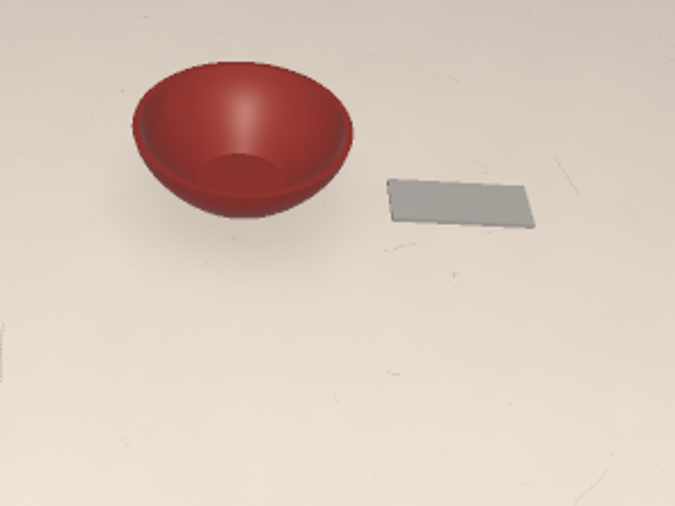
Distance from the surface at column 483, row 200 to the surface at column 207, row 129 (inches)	6.4
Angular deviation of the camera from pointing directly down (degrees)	45
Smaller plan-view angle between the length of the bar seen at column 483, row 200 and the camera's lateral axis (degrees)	2
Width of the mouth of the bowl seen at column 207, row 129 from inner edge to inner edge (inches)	4.3
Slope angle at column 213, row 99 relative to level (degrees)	57
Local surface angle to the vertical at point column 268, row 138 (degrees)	45
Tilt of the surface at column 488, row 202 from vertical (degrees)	90
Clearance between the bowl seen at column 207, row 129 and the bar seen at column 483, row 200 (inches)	1.6
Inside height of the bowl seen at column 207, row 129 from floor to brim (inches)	1.6
